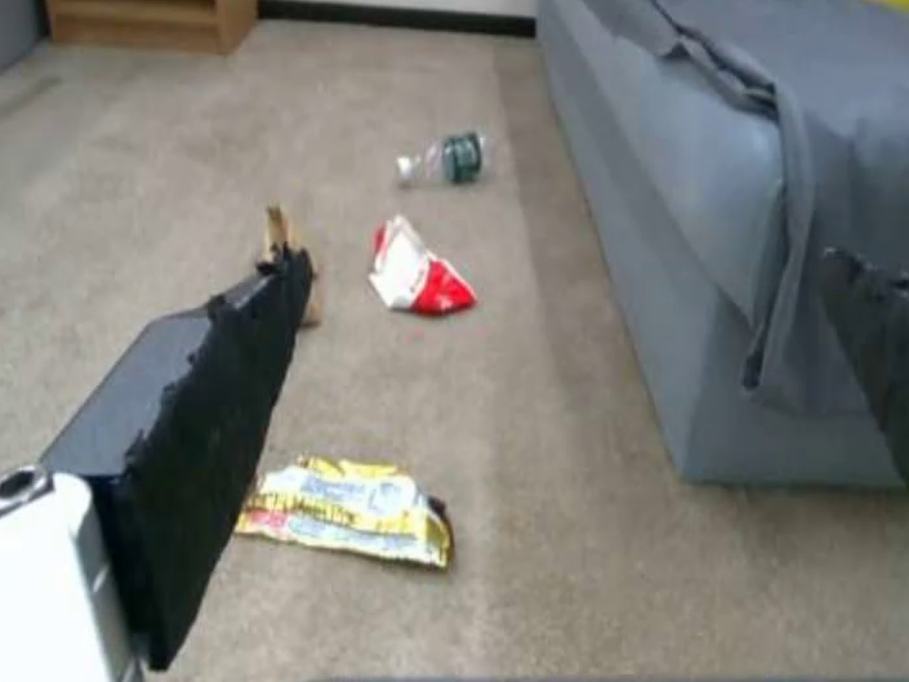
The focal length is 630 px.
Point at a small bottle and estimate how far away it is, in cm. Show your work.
Location: (450, 160)
Edge pixels: (398, 169), (487, 154)
Size in the image = √((487 − 398)² + (169 − 154)²) = 90 px
True size ≈ 15.9 cm
Depth = focal length × true size / size in the image = 630 × 15.9 / 90 = 111.3 cm
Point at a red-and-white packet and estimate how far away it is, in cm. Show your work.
Location: (411, 280)
Edge pixels: (375, 241), (447, 313)
Size in the image = √((447 − 375)² + (313 − 241)²) = 102 px
True size ≈ 14.4 cm
Depth = focal length × true size / size in the image = 630 × 14.4 / 102 = 88.9 cm
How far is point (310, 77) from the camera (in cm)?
148.1
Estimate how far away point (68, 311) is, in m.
0.764
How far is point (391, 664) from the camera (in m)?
0.485
